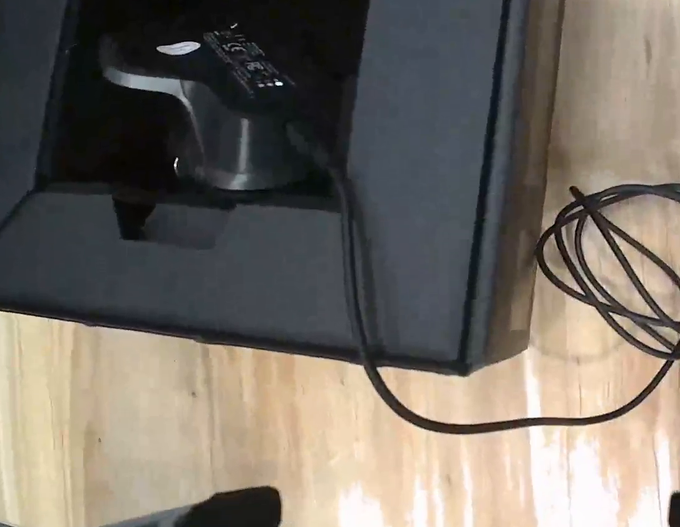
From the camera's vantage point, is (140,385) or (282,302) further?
(140,385)

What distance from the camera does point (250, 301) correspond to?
200 millimetres

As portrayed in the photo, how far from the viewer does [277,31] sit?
0.26m

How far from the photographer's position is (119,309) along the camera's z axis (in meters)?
0.22

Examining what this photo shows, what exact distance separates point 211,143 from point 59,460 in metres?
0.30

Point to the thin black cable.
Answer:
(659, 266)

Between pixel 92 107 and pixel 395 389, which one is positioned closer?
pixel 92 107

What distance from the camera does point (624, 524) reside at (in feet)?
0.91

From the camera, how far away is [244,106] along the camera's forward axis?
0.21m

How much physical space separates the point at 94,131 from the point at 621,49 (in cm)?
25.1

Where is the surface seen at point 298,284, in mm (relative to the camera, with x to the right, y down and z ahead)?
(-14, 6, 194)

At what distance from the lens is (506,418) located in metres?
0.30

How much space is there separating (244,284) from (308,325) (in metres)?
0.03

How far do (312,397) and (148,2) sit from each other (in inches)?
8.18

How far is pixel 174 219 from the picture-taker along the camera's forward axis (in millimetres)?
225

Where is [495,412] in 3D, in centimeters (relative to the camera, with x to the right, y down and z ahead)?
(7.9, 7.6, 30.7)

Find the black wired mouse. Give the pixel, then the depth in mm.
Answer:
(216,91), 214 mm

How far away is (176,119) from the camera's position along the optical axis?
0.23 meters

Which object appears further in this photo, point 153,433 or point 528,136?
point 153,433
